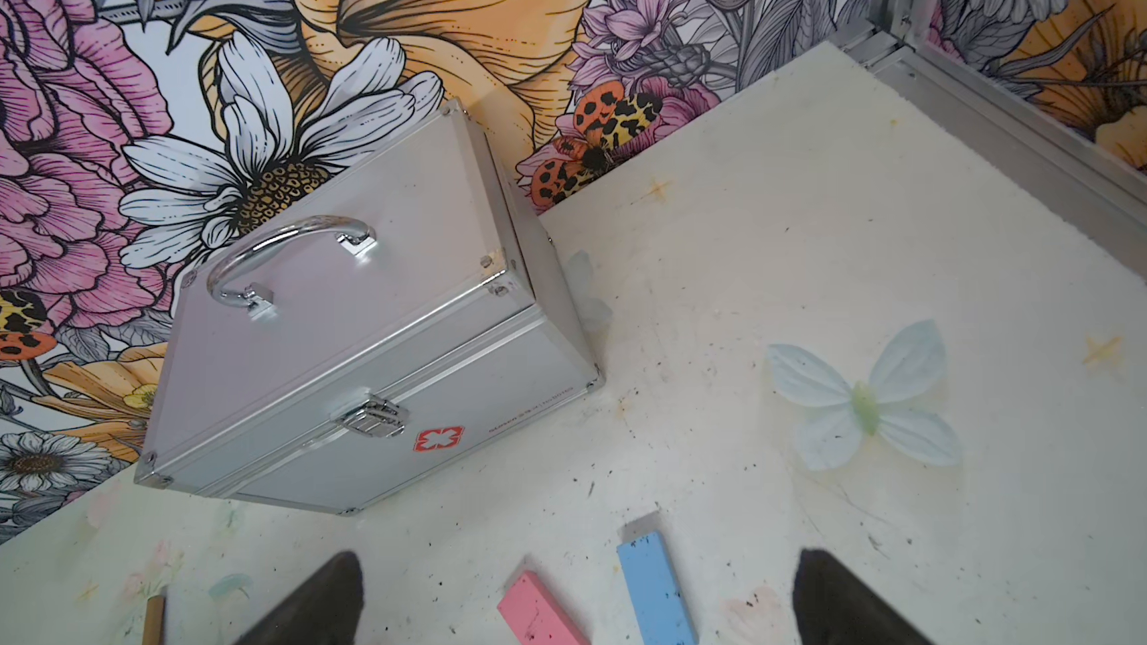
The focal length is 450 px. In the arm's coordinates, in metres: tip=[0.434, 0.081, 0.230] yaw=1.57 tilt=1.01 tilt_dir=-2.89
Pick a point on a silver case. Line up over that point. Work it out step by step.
Silver case: at (442, 327)
Where the gripper would land: (709, 578)
Error right in the picture ~ -0.105 m
Error up in the picture ~ 0.111 m
Picture right, in the arm's axes = (cos(yaw), sin(yaw)) = (cos(1.57), sin(1.57)) = (0.001, 1.000)
Picture up, in the arm's axes = (-sin(yaw), cos(yaw)) = (-1.000, 0.001)
Move = error right * picture right + error up * picture up = -0.105 * (0.001, 1.000) + 0.111 * (-1.000, 0.001) = (-0.111, -0.105) m
Goal = tip + move = (0.434, 0.081) + (-0.111, -0.105) = (0.323, -0.024) m
Distance to move = sqrt((-0.111)**2 + (-0.105)**2) = 0.153 m
Already lined up (within 0.02 m)? 0.153 >= 0.02, so no
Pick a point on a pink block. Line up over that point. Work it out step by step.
Pink block: at (540, 623)
Where the gripper would land: (709, 578)
Error right in the picture ~ -0.106 m
Error up in the picture ~ -0.023 m
Picture right, in the arm's axes = (cos(yaw), sin(yaw)) = (cos(1.57), sin(1.57)) = (0.001, 1.000)
Picture up, in the arm's axes = (-sin(yaw), cos(yaw)) = (-1.000, 0.001)
Move = error right * picture right + error up * picture up = -0.106 * (0.001, 1.000) + (-0.023) * (-1.000, 0.001) = (0.023, -0.106) m
Goal = tip + move = (0.434, 0.081) + (0.023, -0.106) = (0.457, -0.025) m
Distance to move = sqrt(0.023**2 + (-0.106)**2) = 0.108 m
Already lined up (within 0.02 m)? 0.108 >= 0.02, so no
